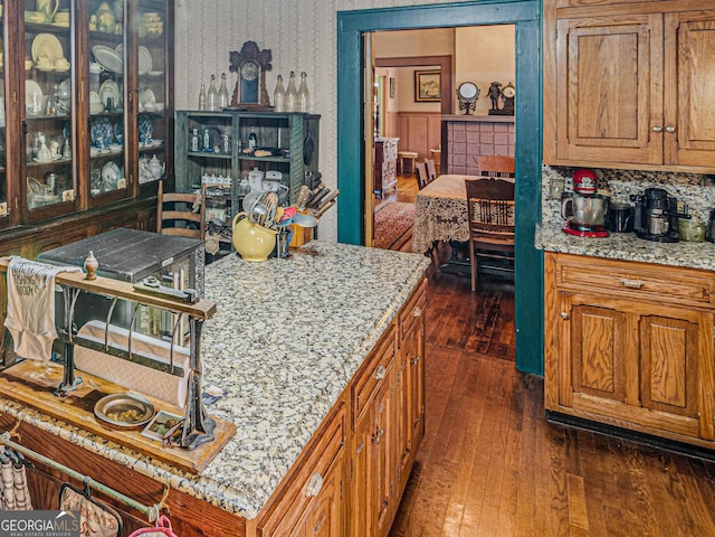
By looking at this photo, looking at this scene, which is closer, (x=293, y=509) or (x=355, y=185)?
(x=293, y=509)

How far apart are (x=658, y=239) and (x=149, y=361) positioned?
2.46 meters

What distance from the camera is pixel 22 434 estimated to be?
124 cm

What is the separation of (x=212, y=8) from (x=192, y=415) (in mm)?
3805

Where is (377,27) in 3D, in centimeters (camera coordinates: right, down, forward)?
(12, -146, 349)

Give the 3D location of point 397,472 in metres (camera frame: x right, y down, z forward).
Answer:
(0.14, 0.72, 2.04)

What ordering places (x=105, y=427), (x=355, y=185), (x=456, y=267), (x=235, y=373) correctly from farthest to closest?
(x=456, y=267), (x=355, y=185), (x=235, y=373), (x=105, y=427)

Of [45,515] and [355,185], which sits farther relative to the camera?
[355,185]

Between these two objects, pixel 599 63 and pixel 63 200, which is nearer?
pixel 599 63

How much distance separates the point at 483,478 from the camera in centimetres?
241

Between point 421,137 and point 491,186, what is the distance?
8.15 meters

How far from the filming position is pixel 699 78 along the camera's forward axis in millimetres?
2533

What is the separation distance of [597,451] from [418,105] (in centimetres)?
1092

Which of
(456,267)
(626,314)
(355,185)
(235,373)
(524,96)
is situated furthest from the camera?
(456,267)

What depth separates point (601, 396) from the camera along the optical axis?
2709 mm

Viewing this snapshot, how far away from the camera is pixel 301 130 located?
3.67m

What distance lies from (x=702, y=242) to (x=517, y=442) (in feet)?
4.21

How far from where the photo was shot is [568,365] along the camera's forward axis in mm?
2750

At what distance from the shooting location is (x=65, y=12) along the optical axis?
11.4 feet

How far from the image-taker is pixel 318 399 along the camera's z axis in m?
1.25

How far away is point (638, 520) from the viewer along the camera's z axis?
84.4 inches

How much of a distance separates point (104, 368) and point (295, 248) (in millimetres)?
1485

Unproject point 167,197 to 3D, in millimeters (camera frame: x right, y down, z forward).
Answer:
(-1333, -497, 4039)
